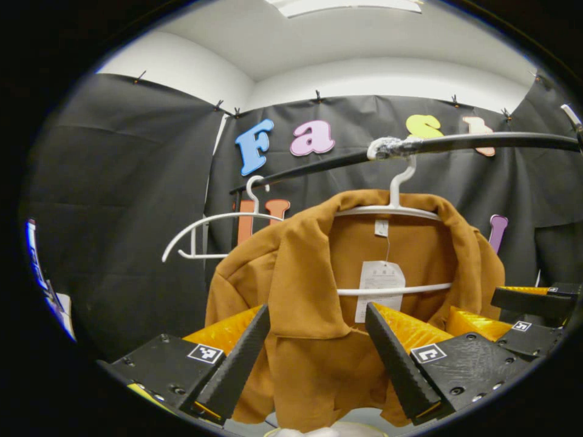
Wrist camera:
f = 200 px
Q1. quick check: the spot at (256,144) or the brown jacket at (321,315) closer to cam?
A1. the brown jacket at (321,315)

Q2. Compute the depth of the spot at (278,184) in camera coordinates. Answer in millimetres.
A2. approx. 892 millimetres

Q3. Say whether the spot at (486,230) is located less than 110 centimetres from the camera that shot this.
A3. yes

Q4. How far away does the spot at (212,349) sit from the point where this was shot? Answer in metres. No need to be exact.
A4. approx. 0.07 metres

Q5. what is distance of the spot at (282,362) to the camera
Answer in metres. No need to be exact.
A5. approx. 0.15 metres

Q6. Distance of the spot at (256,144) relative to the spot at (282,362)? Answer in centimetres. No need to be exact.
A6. approx. 104 centimetres

